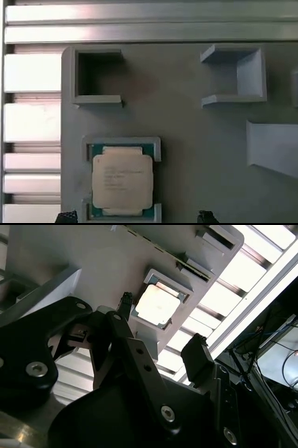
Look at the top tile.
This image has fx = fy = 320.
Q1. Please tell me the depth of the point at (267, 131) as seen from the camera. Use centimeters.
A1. 21.8 cm

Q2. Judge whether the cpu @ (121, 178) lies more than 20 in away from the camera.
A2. no

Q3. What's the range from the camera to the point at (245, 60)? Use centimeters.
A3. 22.9 cm

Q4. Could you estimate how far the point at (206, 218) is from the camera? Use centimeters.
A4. 14.2 cm

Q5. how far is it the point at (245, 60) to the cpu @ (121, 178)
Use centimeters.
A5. 12.2 cm

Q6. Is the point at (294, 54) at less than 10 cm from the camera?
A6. no

